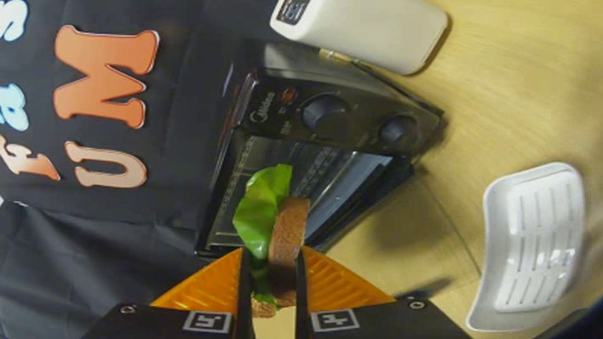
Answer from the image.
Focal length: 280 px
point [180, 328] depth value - 6.6 centimeters
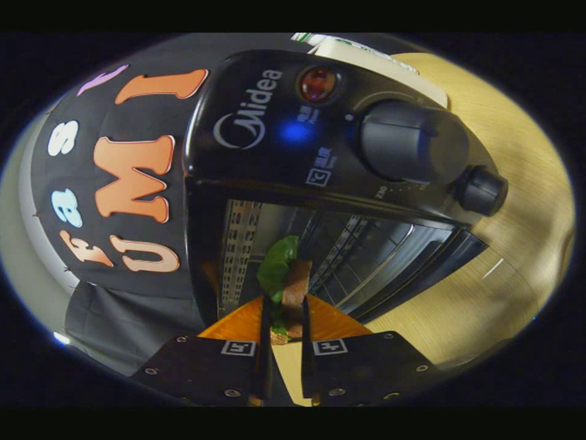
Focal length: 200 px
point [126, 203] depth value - 45.0 centimeters
